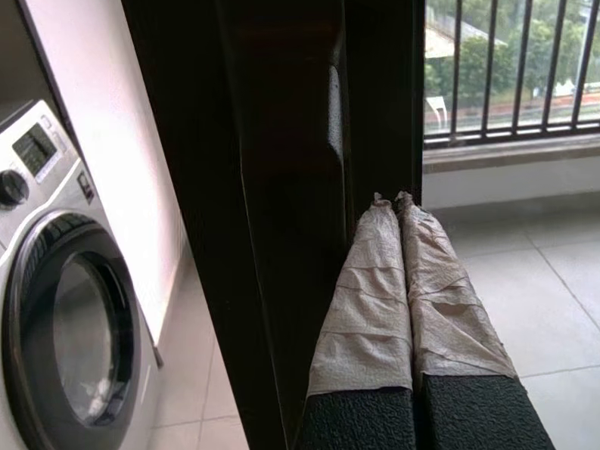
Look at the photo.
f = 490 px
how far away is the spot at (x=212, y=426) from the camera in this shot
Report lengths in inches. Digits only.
49
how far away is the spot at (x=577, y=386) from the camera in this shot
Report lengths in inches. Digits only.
50
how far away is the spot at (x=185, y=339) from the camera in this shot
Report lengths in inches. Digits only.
59
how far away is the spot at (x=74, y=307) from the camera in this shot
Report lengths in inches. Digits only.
34
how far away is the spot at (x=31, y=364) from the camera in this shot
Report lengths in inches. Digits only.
28
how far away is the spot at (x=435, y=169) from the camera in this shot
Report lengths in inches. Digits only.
72
